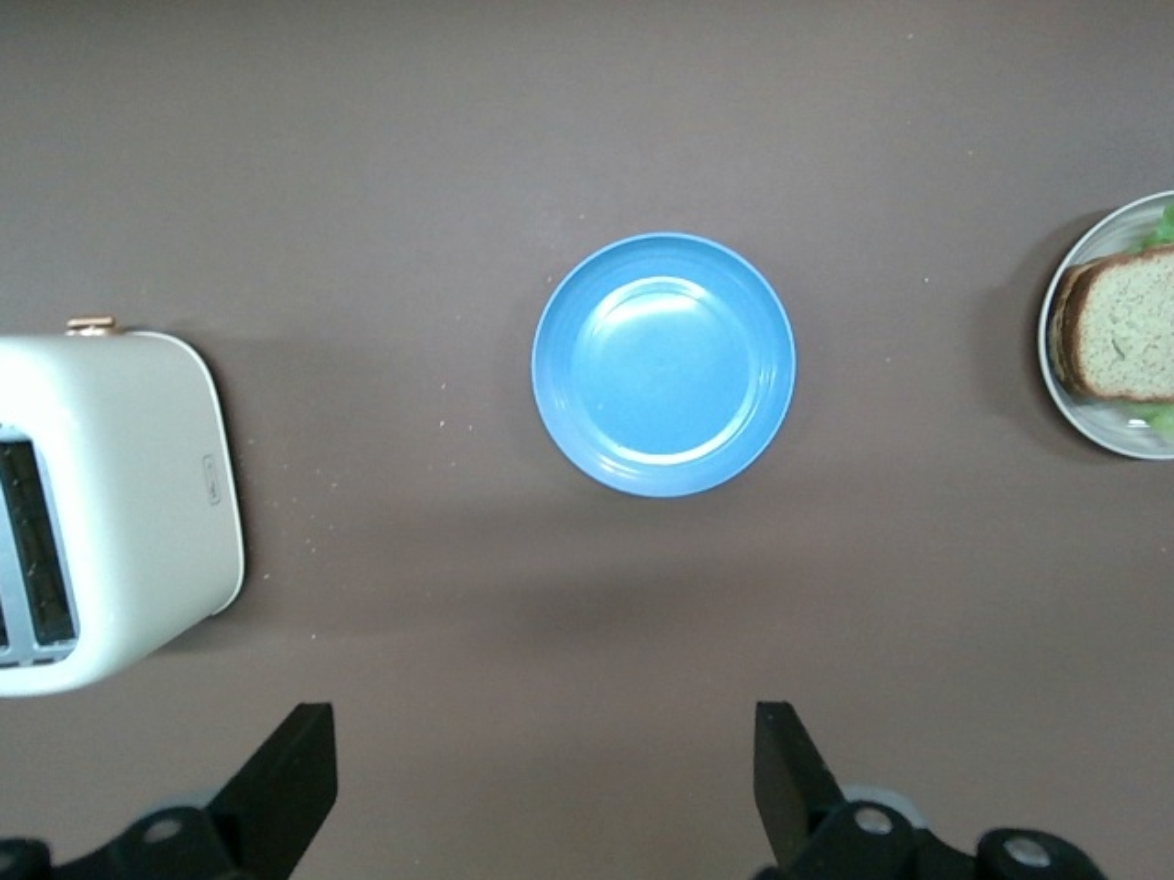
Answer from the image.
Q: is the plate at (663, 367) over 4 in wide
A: yes
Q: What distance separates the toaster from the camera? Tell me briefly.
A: In this image, the depth of the toaster is roughly 17.3 in.
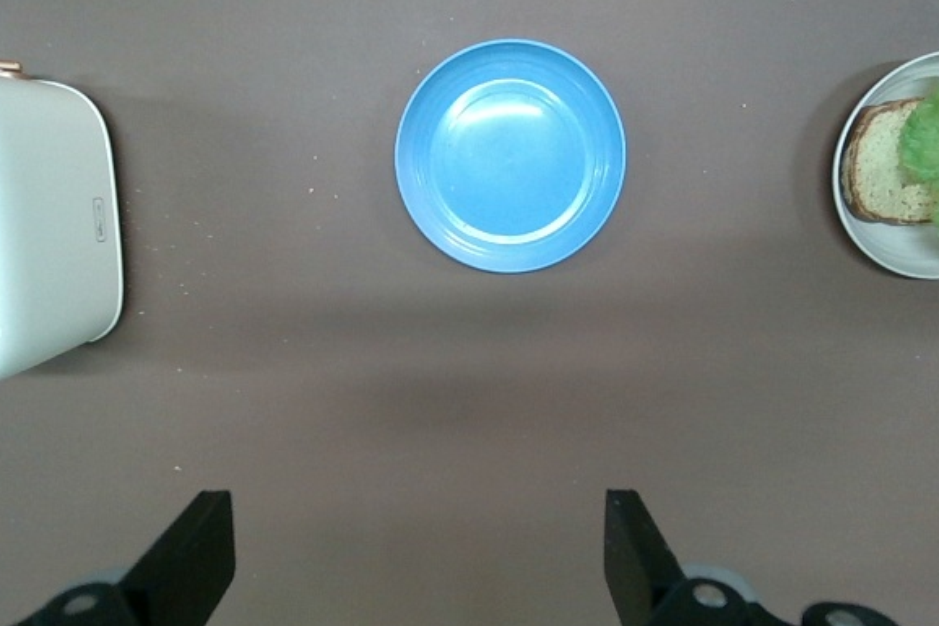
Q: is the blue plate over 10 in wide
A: no
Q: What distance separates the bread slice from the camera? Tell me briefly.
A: In this image, the depth of the bread slice is roughly 21.8 in.
